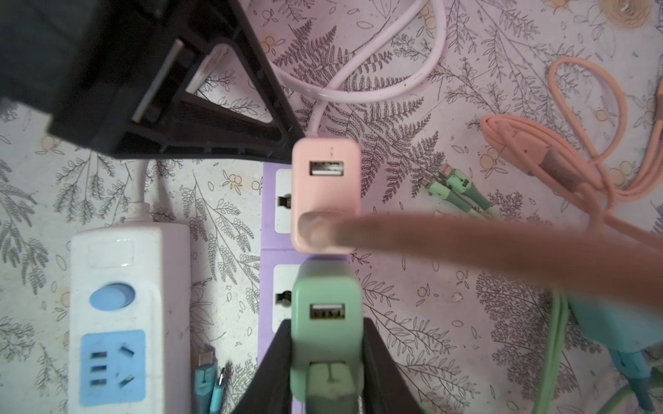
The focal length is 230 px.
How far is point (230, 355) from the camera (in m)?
0.151
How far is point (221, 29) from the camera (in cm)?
7.0
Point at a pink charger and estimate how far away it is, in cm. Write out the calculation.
Location: (325, 158)
Endpoints: (291, 195), (360, 196)
Span in the image = √((360 - 291)² + (196 - 195)²) = 69 px
Real span ≈ 2.5 cm
Depth = focal length × real span / span in the image = 230 × 2.5 / 69 = 8.3 cm
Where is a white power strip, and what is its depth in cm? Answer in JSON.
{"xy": [130, 358], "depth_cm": 12.3}
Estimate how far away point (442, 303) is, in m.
0.157
